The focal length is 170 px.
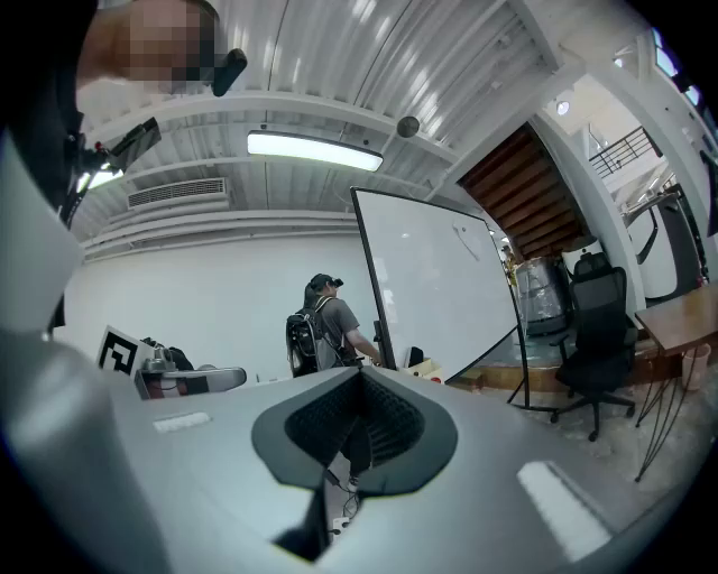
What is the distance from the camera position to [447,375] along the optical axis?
0.612 meters

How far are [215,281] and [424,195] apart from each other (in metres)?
3.240

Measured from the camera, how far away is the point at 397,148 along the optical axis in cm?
164.3

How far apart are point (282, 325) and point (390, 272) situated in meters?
1.931

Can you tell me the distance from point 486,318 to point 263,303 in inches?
92.99

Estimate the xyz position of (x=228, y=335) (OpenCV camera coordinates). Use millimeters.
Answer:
(-1640, 641, 1736)

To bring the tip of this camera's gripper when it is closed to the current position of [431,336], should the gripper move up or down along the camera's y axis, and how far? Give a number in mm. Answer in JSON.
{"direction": "down", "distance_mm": 159}

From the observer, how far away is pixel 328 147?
1.185 metres

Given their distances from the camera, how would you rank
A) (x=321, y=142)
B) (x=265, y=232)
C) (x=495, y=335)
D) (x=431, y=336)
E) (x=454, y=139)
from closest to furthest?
(x=431, y=336)
(x=495, y=335)
(x=321, y=142)
(x=454, y=139)
(x=265, y=232)

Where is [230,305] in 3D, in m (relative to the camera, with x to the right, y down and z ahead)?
(-1.676, 0.275, 1.858)

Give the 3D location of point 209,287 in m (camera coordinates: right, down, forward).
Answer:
(-1.981, 0.044, 1.778)

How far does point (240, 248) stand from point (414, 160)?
8.733 feet

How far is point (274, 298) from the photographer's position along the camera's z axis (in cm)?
213.6

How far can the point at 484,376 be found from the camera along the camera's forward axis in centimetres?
165.8

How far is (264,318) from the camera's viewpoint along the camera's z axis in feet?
6.565

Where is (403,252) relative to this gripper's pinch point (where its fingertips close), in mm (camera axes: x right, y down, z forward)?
(190, -187, 594)

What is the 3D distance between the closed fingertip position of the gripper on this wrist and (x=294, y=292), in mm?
2359

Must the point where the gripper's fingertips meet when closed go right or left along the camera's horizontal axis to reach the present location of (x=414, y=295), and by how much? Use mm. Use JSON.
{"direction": "right", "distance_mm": 223}

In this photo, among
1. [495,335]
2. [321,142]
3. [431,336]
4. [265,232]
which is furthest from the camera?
[265,232]

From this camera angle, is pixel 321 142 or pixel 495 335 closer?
pixel 495 335

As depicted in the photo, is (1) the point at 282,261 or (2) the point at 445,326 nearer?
(2) the point at 445,326

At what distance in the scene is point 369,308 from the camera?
2.655 meters

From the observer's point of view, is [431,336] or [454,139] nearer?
[431,336]

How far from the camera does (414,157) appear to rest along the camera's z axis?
5.888 ft

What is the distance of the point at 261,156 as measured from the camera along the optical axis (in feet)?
4.020

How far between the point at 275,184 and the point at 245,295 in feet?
4.855

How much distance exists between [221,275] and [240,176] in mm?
1282
